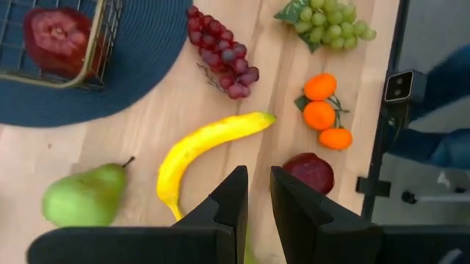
Operator: Tell me if the tool tip is pointed at the banana at (236,127) with no more than 0.03 m of miss.
Robot: no
Operator: Tell me if the tool tip is pointed at the dark red apple at (305,166) with no more than 0.05 m of miss.
Robot: no
Operator: Which way should the end effector shift to line up with the basket at (20,70), left or right?
Robot: left
Operator: What's the hand-relative offset to the green pear at (82,197)?
Robot: left 0.176 m, down 0.095 m, forward 0.117 m
Operator: gripper pushed 0.09 m where it points... still short of the banana at (236,127)?
Robot: yes
Operator: How much farther forward along the approach axis is the basket at (20,70) than the fingertips?
Robot: 0.211 m
